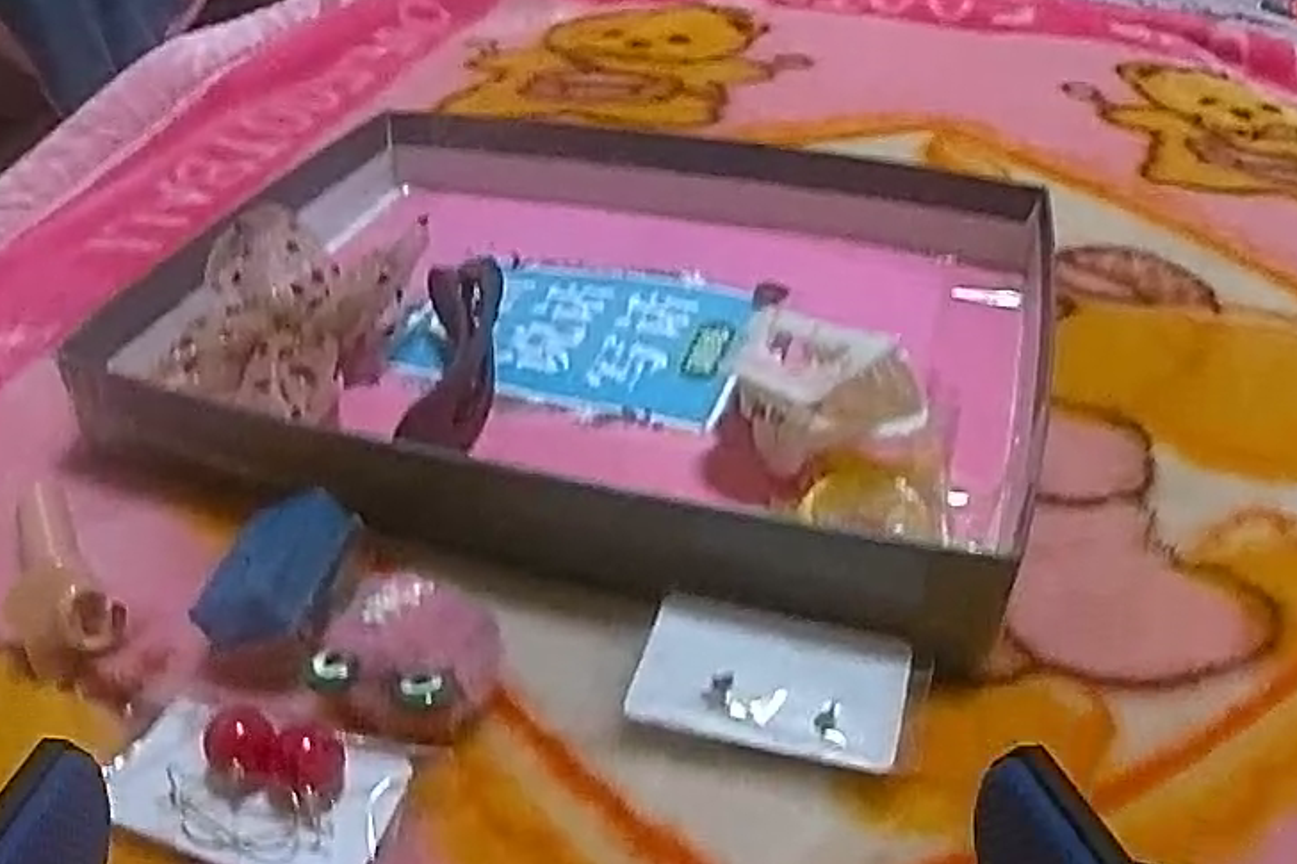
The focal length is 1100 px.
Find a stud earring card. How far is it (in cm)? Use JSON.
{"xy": [775, 695], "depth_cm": 24.7}
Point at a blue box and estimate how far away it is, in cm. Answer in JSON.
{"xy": [277, 583], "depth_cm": 26.5}
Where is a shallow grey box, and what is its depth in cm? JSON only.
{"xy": [553, 544], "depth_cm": 28.5}
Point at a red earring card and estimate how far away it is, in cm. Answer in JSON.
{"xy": [268, 793], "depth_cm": 22.9}
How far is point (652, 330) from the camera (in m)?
0.385
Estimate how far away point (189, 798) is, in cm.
23.1
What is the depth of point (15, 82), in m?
0.634
